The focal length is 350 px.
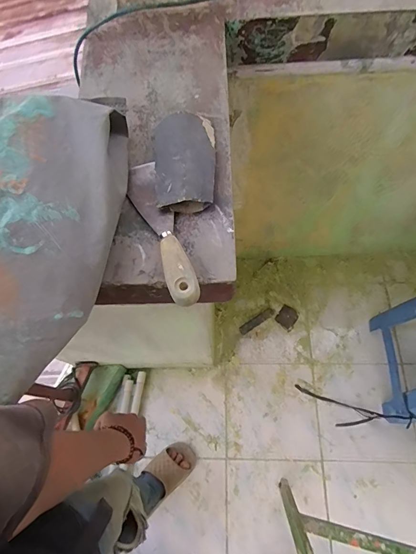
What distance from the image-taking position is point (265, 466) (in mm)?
1100

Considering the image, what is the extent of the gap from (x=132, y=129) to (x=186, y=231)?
17.4 cm

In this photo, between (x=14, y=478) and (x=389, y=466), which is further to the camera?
(x=389, y=466)

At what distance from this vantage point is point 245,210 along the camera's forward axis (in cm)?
107.2

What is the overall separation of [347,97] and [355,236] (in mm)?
593

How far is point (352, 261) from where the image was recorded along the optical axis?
137.3cm

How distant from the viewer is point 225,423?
1.146 meters

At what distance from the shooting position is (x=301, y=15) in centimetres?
56.2

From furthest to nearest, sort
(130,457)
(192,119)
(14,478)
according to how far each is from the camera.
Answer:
(130,457)
(192,119)
(14,478)

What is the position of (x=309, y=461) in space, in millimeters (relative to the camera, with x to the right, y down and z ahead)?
(319, 580, 1106)

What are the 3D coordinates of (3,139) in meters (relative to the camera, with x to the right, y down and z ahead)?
(-0.214, -0.144, 0.368)

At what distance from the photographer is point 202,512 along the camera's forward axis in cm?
105.5

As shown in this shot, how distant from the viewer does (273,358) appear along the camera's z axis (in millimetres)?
1239

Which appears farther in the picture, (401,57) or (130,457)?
(401,57)

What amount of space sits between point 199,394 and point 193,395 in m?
0.020

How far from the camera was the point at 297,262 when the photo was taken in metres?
1.352

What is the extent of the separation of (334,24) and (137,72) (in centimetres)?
33.4

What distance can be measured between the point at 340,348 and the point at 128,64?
106.9cm

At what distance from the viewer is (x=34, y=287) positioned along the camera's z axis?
318 mm

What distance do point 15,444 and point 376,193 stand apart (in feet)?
3.494

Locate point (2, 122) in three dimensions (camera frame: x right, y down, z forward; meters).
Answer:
(-0.223, -0.168, 0.383)

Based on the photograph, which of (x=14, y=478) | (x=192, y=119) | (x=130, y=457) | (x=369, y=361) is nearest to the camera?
(x=14, y=478)

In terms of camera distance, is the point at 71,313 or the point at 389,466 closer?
the point at 71,313
